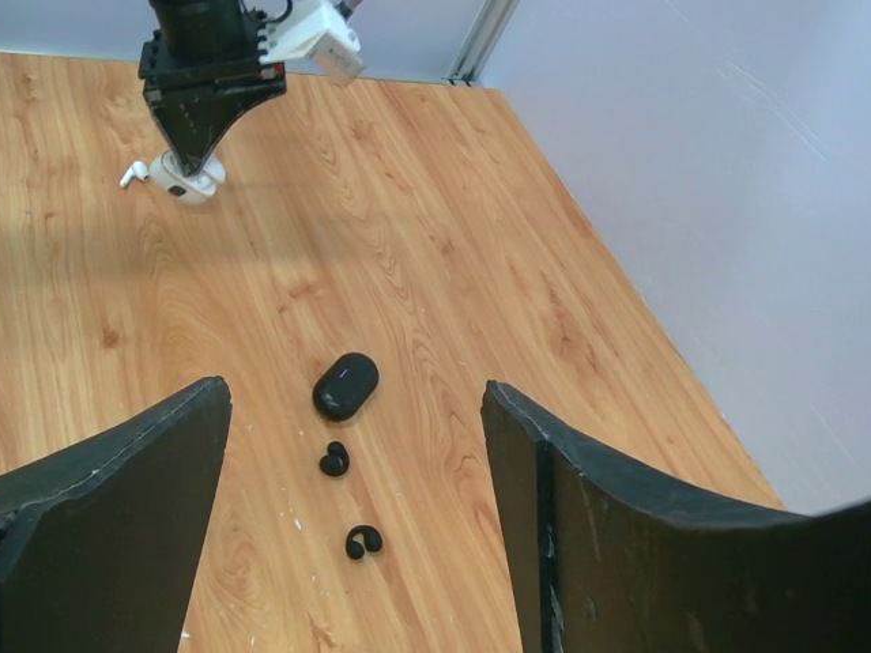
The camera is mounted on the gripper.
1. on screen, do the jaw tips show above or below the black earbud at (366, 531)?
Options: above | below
above
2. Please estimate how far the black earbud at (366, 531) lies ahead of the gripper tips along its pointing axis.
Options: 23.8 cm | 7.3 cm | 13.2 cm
7.3 cm
